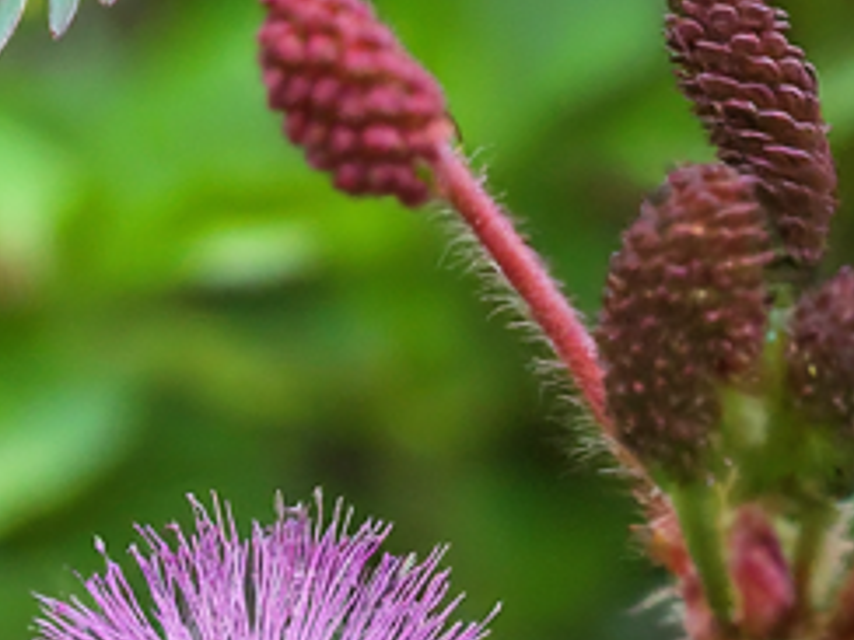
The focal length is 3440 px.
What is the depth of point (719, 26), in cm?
11.9
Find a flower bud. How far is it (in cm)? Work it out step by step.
Pixel: (684, 316)
Edge pixels: (656, 473), (712, 166)
Size in pixels = √((712 - 656)² + (473 - 166)²) = 312 px
Actual size ≈ 1.0 cm
Distance from the camera = focal length · actual size / size in pixels = 3440 · 1.0 / 312 = 11.0 cm
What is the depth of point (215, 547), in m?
0.130
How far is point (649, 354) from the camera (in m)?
0.112
